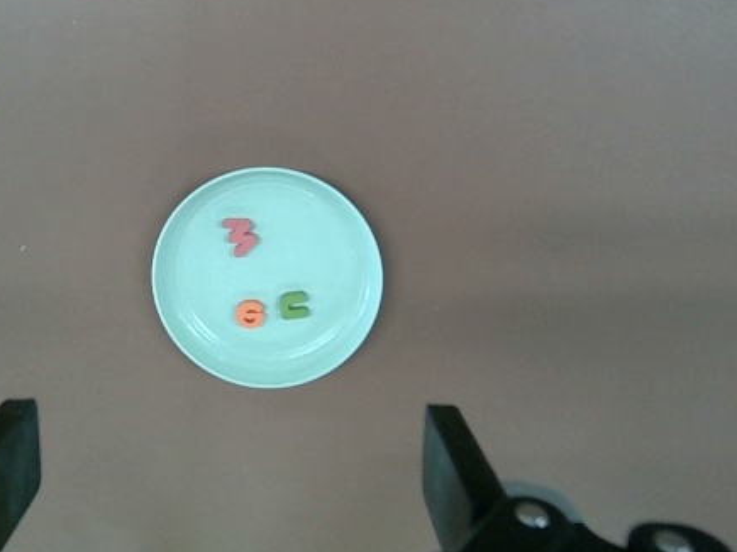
[request] 120 millimeters of clearance, enough for the blue plate at <266, 263>?
[reply] no
[request] The blue plate at <266, 263> — depth in mm?
[reply] That's 582 millimeters.
